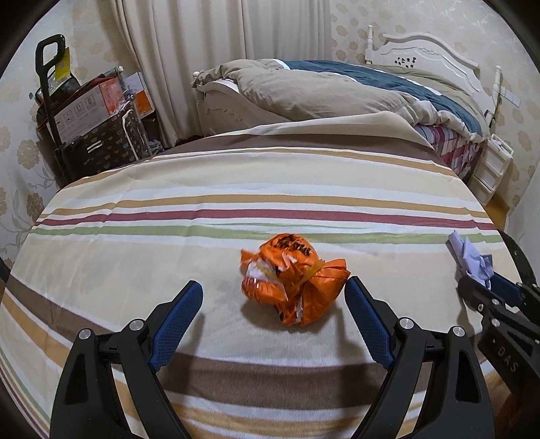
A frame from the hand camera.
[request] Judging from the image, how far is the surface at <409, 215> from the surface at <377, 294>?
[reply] roughly 0.096 m
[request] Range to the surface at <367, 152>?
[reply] roughly 0.245 m
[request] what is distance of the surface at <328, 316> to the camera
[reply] roughly 0.119 m
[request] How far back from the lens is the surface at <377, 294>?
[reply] roughly 0.125 m
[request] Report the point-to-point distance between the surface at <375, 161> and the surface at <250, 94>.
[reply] roughly 0.445 m
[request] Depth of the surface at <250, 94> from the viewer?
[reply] roughly 0.504 m
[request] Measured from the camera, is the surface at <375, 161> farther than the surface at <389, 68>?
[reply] no
